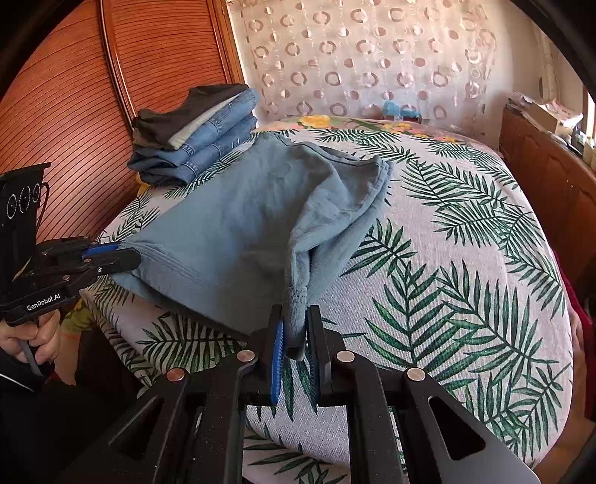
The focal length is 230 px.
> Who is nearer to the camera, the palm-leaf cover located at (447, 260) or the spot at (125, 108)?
palm-leaf cover located at (447, 260)
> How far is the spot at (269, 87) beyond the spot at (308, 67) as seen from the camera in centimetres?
26.0
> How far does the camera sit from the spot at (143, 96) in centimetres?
60.0
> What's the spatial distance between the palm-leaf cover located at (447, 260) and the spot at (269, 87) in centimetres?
224.8
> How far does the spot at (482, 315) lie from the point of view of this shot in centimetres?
15.3
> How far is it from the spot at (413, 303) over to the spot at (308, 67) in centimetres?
209.7
